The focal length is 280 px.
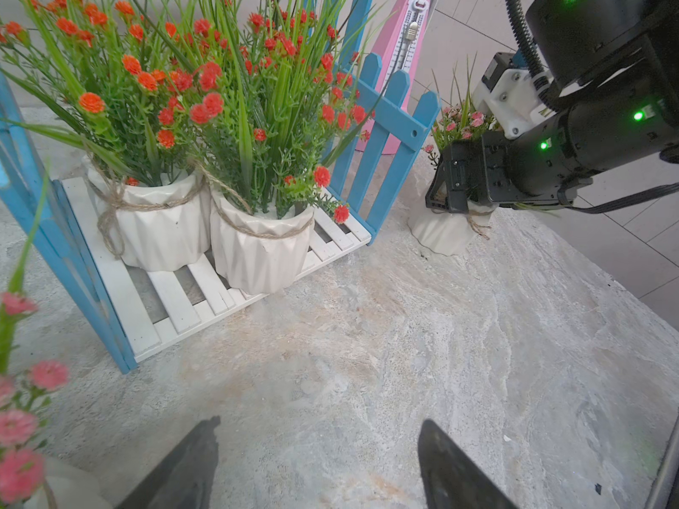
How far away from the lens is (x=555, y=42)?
0.698 feet

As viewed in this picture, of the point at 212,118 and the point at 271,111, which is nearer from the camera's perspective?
the point at 212,118

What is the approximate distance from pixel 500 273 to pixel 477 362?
147 millimetres

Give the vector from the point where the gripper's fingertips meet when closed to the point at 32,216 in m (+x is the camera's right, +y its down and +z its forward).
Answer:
(-0.113, -0.067, 0.008)

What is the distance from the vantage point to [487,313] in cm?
34.5

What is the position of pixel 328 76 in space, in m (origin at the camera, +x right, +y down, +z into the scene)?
(-0.007, -0.095, 0.164)

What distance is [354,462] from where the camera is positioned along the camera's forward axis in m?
0.212

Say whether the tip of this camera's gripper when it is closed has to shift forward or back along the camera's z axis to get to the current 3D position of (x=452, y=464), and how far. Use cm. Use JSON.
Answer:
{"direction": "back", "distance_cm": 2.4}

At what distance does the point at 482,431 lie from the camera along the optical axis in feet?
0.839

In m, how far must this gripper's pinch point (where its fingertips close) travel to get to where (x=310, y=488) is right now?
0.142

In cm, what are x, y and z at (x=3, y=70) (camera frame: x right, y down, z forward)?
(-16.9, -8.7, 13.3)

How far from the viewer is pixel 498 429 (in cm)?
26.1

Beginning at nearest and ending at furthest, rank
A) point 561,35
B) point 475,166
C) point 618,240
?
point 561,35 < point 475,166 < point 618,240

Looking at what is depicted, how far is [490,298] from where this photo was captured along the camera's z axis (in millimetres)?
363

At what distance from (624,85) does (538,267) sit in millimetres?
274

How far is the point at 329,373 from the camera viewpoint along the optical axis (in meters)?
0.247

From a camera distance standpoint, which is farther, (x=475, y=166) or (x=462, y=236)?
(x=462, y=236)

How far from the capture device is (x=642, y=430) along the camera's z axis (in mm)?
308

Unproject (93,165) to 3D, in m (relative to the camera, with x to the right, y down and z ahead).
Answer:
(-0.152, -0.052, 0.167)

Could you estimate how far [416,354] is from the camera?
0.930 feet

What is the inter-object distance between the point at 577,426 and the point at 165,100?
42.7 cm

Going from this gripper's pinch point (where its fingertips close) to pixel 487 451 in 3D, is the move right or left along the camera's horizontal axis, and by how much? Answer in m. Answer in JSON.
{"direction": "right", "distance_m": 0.131}

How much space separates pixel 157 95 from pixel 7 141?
0.073m

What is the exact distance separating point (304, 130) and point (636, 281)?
2.007ft

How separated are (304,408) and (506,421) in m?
0.188

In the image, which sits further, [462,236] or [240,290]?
[462,236]

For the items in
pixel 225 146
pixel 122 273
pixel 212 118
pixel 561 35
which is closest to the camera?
pixel 212 118
